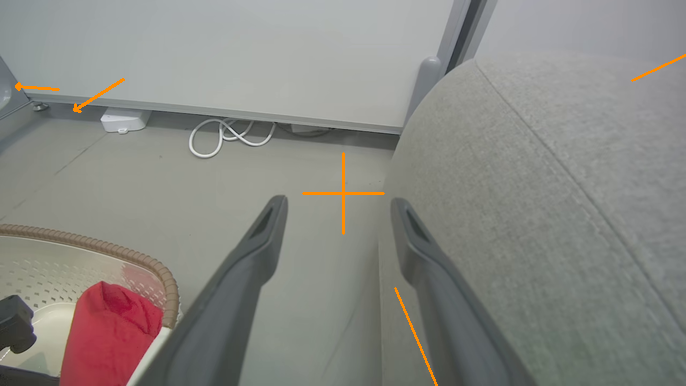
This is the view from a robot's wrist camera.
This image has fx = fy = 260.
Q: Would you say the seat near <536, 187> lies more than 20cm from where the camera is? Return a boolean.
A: False
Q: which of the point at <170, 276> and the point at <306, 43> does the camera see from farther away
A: The point at <306, 43>.
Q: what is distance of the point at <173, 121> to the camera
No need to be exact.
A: 70cm.
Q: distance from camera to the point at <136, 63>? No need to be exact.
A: 54cm.
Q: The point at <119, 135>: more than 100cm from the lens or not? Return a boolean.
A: False
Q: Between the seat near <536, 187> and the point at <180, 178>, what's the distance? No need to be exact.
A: 62cm.
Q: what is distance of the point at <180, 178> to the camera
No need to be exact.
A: 56cm.
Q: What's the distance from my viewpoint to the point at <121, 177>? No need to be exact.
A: 54cm.
